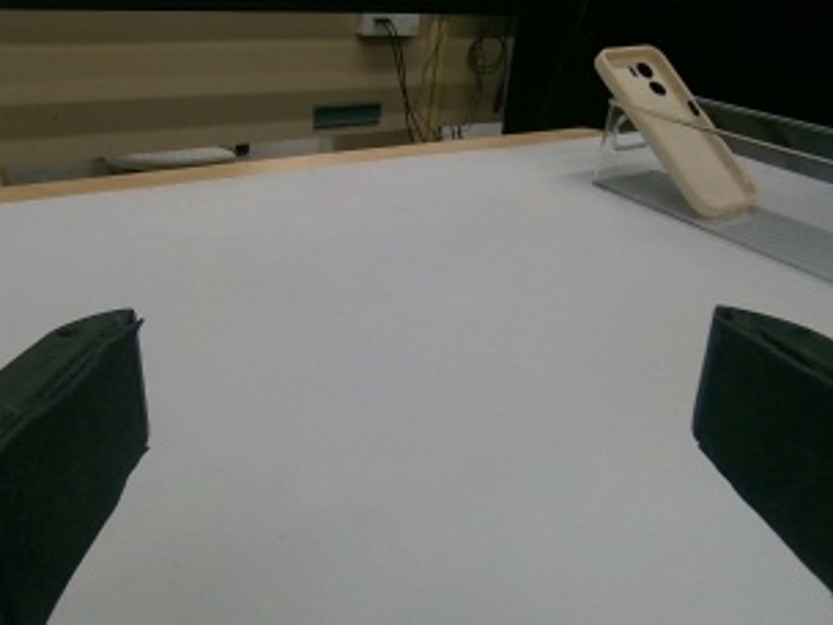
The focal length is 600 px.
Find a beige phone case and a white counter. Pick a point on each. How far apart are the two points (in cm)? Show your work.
Beige phone case: at (675, 130), depth ≈ 48.0 cm
White counter: at (349, 283), depth ≈ 34.5 cm
Offset across the image ≈ 29.3 cm
Depth offset = 48.0 − 34.5 = 13.5 cm
Straight-line distance = √(offset across the image² + depth offset²) = √(29.3² + 13.5²) = 32.3 cm
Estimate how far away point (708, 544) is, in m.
0.201
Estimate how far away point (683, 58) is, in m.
1.258
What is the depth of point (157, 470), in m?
0.217
